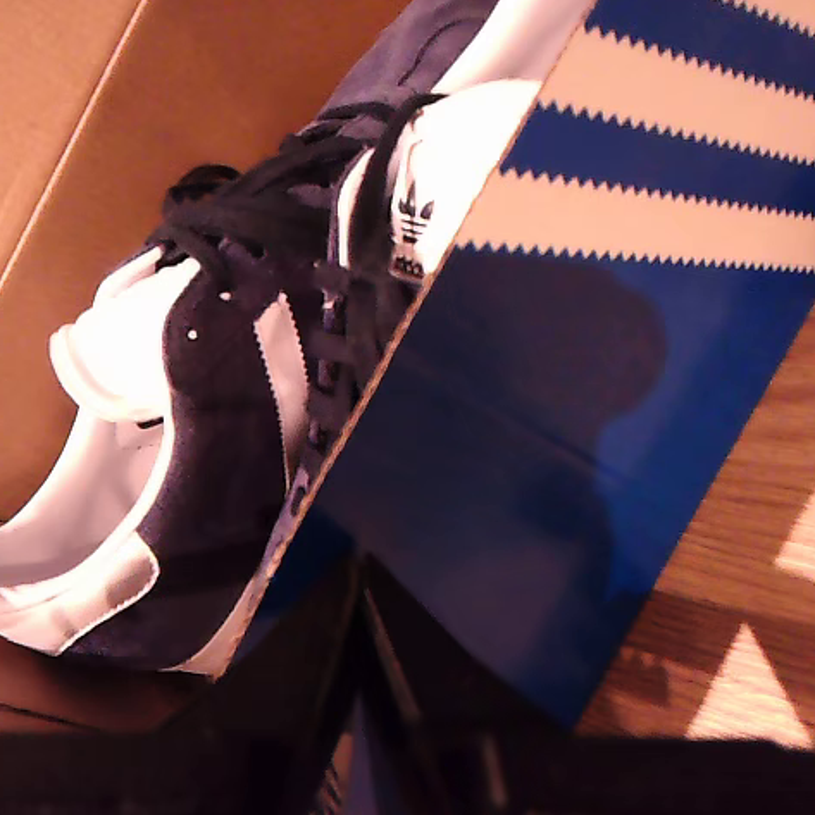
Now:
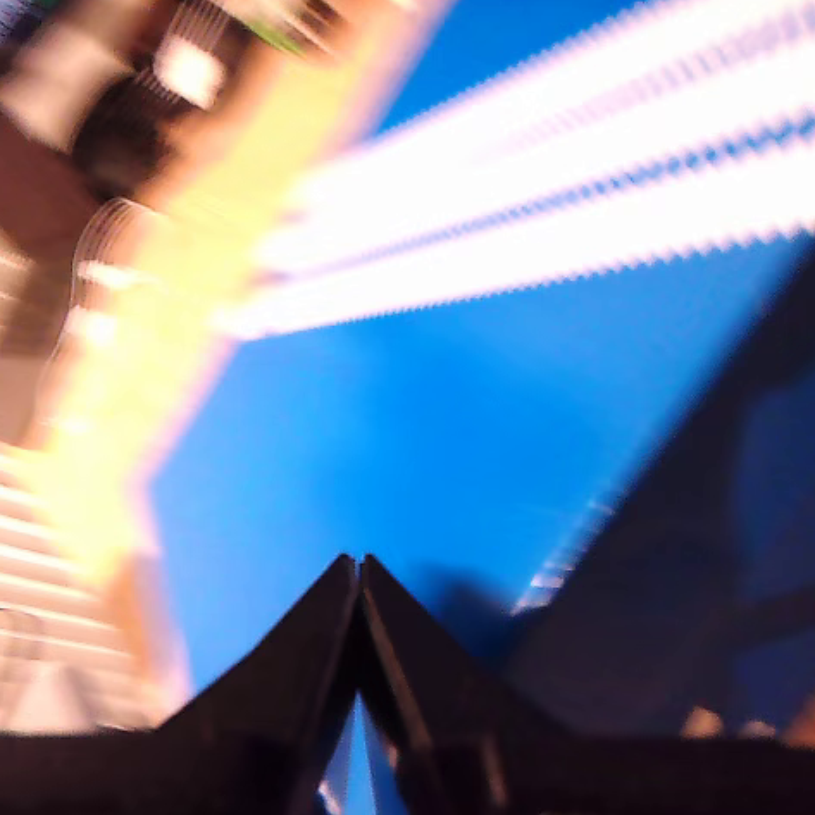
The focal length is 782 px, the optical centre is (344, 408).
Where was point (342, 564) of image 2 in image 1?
on the gripper
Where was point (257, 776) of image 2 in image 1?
on the gripper
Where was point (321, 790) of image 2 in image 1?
on the gripper
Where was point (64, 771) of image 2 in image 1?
on the gripper
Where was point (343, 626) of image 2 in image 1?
on the gripper
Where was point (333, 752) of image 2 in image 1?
on the gripper
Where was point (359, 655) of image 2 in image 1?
on the gripper
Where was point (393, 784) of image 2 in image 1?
on the gripper
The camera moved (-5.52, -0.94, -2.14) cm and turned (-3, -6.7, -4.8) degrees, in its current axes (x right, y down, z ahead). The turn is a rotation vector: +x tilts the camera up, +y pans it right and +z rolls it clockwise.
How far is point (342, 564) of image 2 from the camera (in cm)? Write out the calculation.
In image 1: it moves with the camera, so can't triangulate
Estimated depth ~ 12.6 cm
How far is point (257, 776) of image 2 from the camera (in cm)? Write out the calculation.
In image 1: it moves with the camera, so can't triangulate
Estimated depth ~ 6.0 cm
